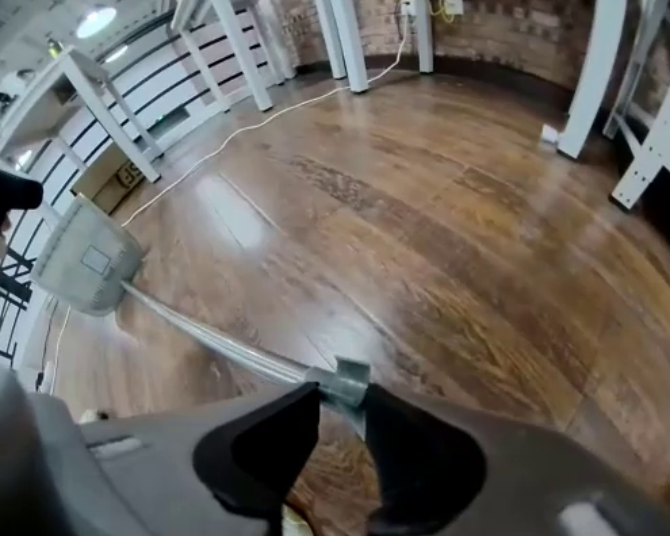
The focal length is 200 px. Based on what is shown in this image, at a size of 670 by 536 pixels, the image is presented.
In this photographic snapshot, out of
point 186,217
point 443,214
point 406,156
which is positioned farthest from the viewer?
point 186,217

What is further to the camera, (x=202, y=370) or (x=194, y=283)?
(x=194, y=283)

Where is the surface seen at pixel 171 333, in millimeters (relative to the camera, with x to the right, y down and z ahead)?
(-267, 102, 270)

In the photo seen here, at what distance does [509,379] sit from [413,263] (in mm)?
166

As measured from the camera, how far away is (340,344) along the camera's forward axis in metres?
0.207

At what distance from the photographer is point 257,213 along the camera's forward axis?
366 mm

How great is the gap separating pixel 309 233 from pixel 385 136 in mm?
324

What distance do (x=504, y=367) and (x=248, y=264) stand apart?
0.353 metres

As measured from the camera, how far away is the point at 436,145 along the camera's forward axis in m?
0.369

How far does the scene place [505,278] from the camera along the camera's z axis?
198 mm

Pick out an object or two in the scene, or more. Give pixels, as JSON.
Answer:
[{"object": "pan", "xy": [88, 260]}]

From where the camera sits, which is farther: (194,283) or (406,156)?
(406,156)

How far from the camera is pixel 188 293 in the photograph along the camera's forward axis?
0.305 m

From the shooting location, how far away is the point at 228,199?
1.401 ft

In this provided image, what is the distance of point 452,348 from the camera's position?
6.96 inches

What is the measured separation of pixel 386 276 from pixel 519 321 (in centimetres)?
16.1

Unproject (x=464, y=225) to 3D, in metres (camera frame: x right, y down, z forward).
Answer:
(0.179, -0.061, 0.250)

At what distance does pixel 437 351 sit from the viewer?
7.06 inches
